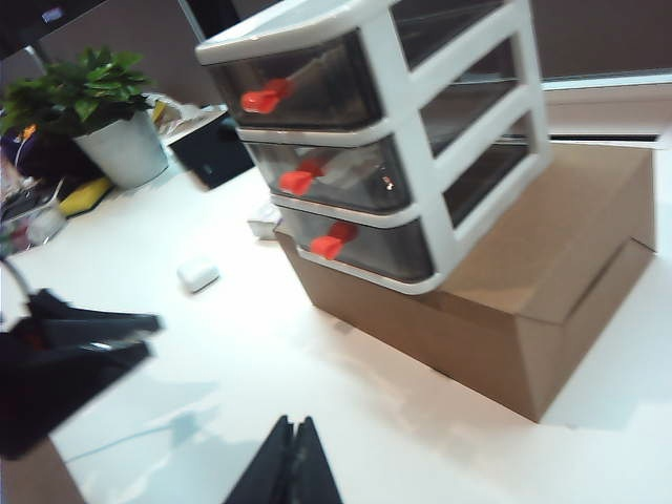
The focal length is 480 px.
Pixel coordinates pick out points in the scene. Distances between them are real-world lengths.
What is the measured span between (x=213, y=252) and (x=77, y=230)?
1.422 ft

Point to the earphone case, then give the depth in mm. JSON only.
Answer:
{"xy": [197, 273], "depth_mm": 562}

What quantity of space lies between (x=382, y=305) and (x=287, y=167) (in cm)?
12.1

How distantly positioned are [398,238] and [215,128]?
0.865 meters

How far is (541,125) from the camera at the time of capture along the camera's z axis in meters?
0.326

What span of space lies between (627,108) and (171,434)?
0.583m

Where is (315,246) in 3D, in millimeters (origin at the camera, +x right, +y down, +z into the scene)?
(-18, -3, 316)

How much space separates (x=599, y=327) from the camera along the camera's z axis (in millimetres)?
321

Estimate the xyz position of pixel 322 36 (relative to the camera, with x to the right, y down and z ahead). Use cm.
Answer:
(-0.9, -9.7, 21.7)

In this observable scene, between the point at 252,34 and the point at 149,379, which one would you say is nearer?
the point at 252,34

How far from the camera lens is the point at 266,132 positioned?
0.962 ft

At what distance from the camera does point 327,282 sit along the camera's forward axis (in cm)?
40.1

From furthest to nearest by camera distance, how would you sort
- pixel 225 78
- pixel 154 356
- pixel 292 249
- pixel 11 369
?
pixel 154 356 > pixel 292 249 > pixel 225 78 > pixel 11 369

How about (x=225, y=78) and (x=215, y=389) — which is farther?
(x=215, y=389)

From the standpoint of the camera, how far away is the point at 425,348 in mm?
342

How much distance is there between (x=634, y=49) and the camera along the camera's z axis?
55.5 centimetres

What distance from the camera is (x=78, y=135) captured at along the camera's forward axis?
0.914m

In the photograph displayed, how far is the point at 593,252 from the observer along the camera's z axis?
291 mm
